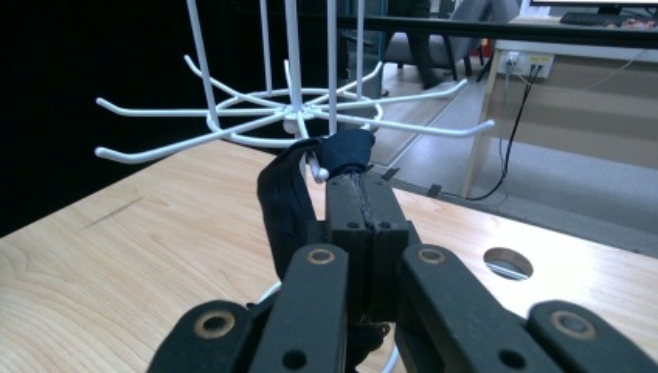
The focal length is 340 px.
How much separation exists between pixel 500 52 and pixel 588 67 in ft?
0.914

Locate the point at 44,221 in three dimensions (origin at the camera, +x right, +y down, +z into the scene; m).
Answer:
(-0.375, 0.047, 0.442)

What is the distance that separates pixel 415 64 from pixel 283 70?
1.872 metres

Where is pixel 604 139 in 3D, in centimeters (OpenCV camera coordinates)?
(99.3, -16.9, 120.2)

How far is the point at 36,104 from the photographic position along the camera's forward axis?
0.920 m

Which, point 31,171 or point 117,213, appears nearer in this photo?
point 117,213

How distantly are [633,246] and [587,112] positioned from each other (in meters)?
0.578

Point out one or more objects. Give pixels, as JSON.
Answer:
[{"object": "black fabric bow tie", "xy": [294, 195]}]

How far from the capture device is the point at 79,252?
0.392 meters

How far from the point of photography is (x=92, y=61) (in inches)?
39.77

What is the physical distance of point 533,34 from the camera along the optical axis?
0.857 metres

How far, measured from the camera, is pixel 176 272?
1.190 ft

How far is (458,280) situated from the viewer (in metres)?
0.064

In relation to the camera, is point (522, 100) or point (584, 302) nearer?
point (584, 302)

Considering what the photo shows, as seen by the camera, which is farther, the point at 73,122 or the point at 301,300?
the point at 73,122

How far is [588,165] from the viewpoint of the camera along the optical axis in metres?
1.818

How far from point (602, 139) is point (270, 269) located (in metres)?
1.369

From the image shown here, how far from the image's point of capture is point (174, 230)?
0.422 m
